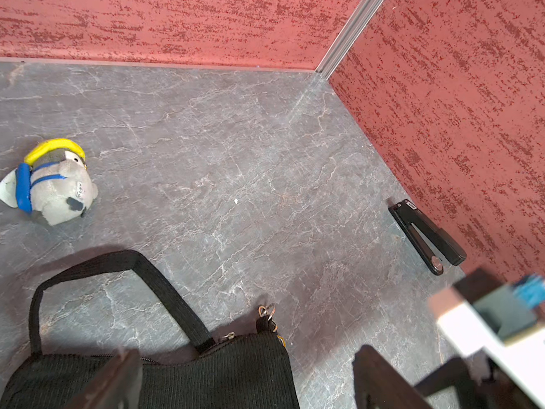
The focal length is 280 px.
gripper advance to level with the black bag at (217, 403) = 0.095m
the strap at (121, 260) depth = 0.312m
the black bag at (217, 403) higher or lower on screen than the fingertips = lower
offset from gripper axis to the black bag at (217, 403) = left 0.028m and down 0.195m
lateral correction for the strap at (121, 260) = left
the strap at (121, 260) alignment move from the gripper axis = left 0.140m and down 0.107m
